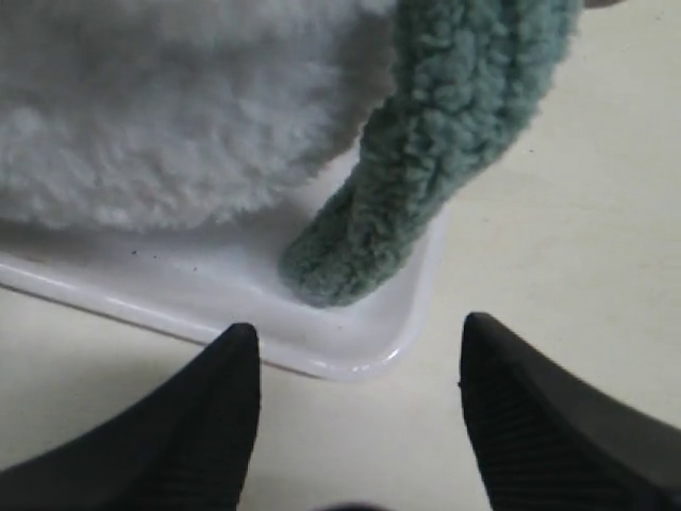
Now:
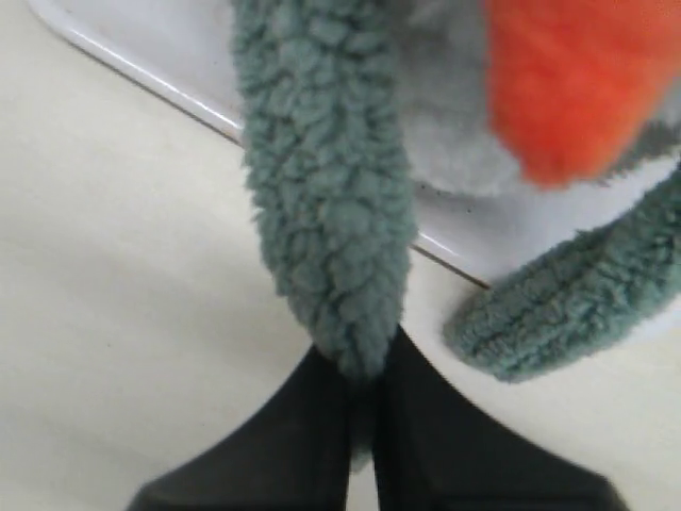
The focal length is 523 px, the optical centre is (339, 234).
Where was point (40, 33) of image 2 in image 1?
out of view
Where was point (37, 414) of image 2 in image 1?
out of view
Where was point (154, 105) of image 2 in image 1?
out of view
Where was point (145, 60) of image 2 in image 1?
out of view
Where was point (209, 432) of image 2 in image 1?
out of view
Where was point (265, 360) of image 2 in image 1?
out of view
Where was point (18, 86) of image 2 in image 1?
out of view
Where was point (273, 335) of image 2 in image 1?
out of view
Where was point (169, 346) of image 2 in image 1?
out of view
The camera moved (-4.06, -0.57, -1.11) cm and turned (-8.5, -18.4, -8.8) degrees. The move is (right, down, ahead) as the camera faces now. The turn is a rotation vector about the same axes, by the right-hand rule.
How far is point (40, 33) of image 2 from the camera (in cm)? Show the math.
In image 1: out of view, so can't triangulate
Depth ≈ 18.4 cm
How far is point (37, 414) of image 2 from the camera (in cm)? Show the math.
In image 1: out of view, so can't triangulate
Depth ≈ 17.9 cm
